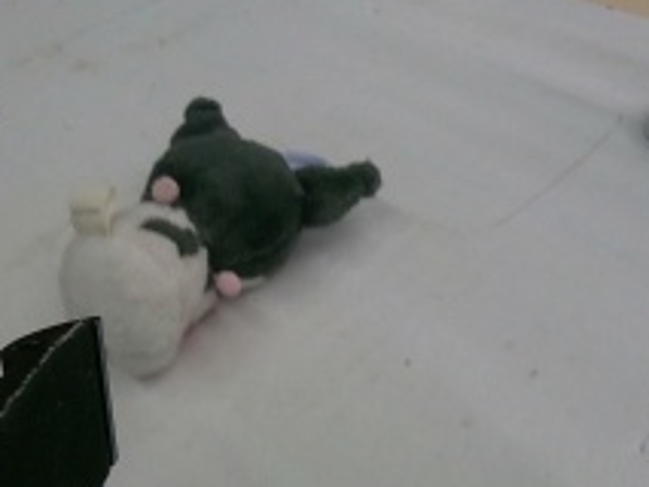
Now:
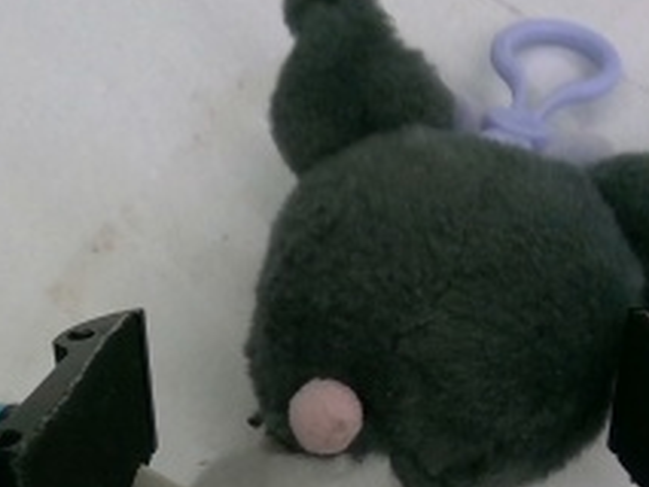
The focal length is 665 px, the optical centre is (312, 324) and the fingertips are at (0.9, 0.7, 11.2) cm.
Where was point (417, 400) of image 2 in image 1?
[202, 192]
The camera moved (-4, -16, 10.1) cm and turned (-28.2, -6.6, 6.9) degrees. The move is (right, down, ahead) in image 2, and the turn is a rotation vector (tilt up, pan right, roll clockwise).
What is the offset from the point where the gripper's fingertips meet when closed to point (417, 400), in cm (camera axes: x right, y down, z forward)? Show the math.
In image 1: (202, 192)
Lens distortion: small
With the camera's turn undone = (202, 192) rotated by (28.2, 6.6, -6.9) degrees = (221, -201)
Disparity in y = -201 - 400 = -601 px
Pixels from centre = -201 - 324 = -525 px
Depth = (focal length * move down - pixels from centre * move ahead) / disparity = (665 * (-16) - (-525) * 10.1) / (-601) = (-10640 - (-5302.5)) / (-601) = -5337.5 / (-601) = 8.9 cm
Right of the camera = (x - centre x) * depth / focal length = (417 - 312) * 8.9 / 665 = 1.4 cm
Down from the camera = (y - centre y) * depth / focal length = (400 - 324) * 8.9 / 665 = 1.0 cm
Offset = (right, down, depth) - fingertips = (1.4, 1.0, 8.9) - (0.9, 0.7, 11.2) = (0.5, 0.3, -2.3) cm
If I closed now, would that point be between the fingertips? yes
